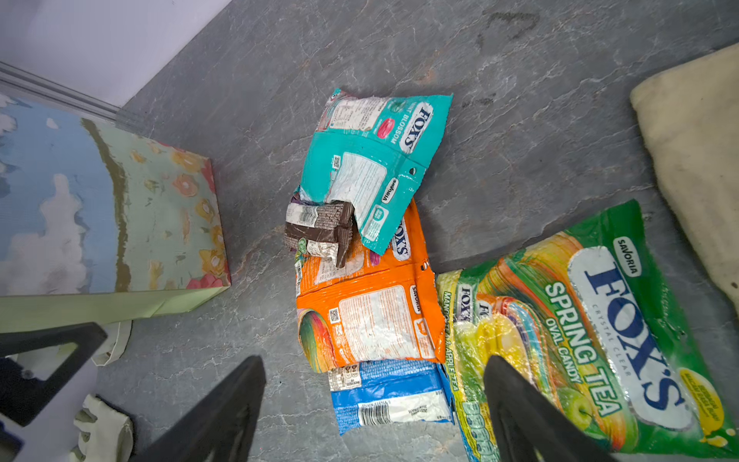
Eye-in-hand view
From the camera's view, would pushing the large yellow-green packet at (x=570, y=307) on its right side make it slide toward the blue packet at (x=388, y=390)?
yes
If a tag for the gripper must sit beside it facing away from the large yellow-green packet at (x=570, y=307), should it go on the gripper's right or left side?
left
